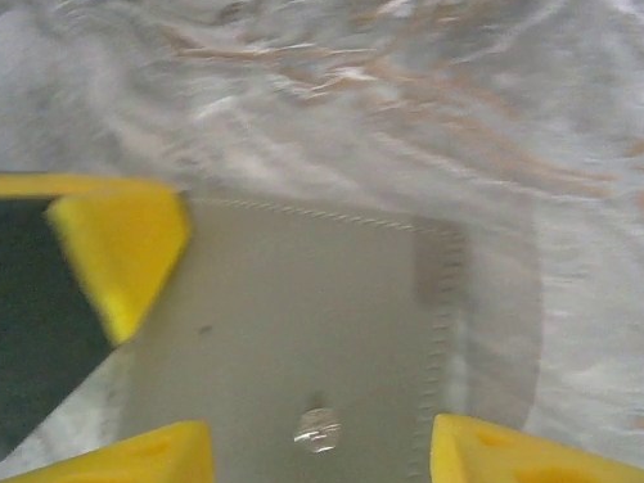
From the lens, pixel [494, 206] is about 12 centimetres away.
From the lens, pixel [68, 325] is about 10 centimetres away.
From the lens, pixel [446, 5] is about 13 centimetres away.
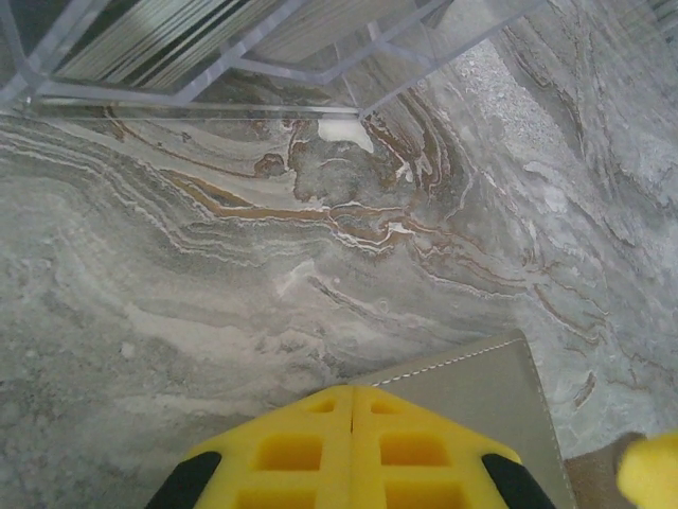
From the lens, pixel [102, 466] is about 7 centimetres away.
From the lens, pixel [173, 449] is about 8 centimetres away.
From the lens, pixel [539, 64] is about 25 centimetres away.
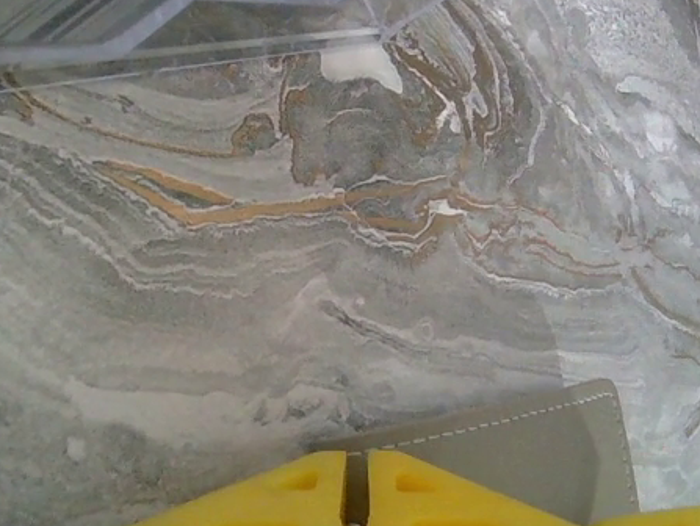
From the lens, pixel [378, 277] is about 12 centimetres away.
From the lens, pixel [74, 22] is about 8 centimetres away.
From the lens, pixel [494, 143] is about 15 centimetres away.
